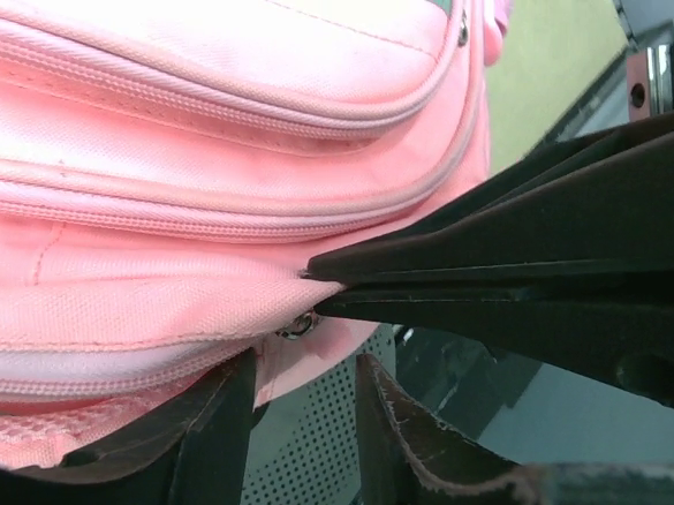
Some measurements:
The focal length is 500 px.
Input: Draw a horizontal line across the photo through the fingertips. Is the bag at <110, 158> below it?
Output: no
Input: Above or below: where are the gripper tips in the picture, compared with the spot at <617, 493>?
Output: above
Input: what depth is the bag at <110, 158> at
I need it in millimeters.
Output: 118
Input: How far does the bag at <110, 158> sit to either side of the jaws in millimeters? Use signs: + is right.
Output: -45
